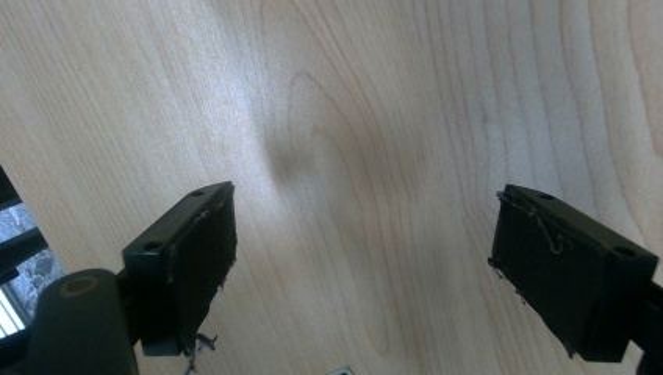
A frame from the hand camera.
How far does the camera sit from the spot at (204, 41)?
[1] 122 mm
[2] 72 mm
1
How much distance separates the camera from the spot at (533, 58)?
[1] 250 mm
[2] 82 mm
[3] 173 mm
[4] 119 mm
4
Distance from the spot at (552, 169) to the spot at (566, 219)?
[1] 37 mm
[2] 121 mm
[3] 67 mm
3
Depth reading at the spot at (150, 139)?
[1] 214 mm
[2] 82 mm
[3] 347 mm
[4] 132 mm
4
